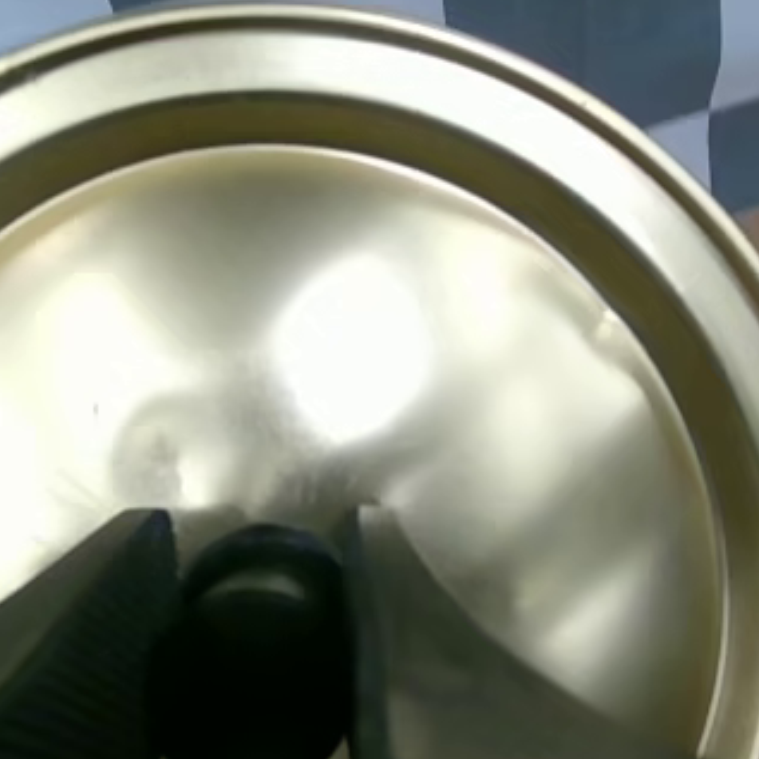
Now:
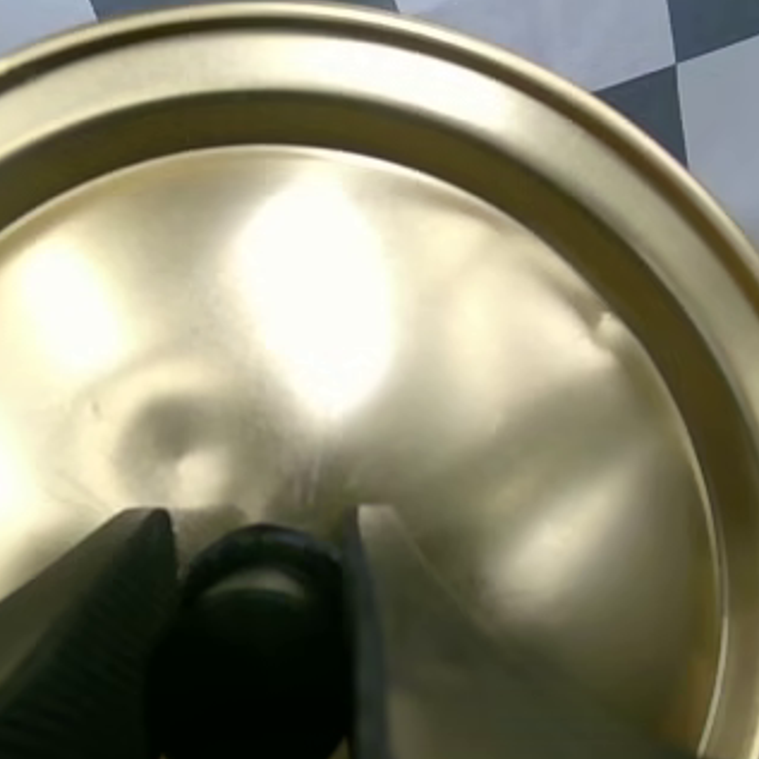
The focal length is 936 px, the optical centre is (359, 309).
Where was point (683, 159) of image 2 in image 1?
out of view
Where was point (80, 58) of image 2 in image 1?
moved
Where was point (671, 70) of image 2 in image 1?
out of view
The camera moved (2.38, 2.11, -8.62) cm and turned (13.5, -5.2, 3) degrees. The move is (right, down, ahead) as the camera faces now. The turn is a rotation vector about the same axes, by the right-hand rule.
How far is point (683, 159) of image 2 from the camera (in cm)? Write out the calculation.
Same point in image 1: out of view, so can't triangulate
Depth by eye ≈ 59.2 cm
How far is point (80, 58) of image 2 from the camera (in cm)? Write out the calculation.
Same point in image 1: it moved, so can't triangulate
Depth by eye ≈ 14.7 cm
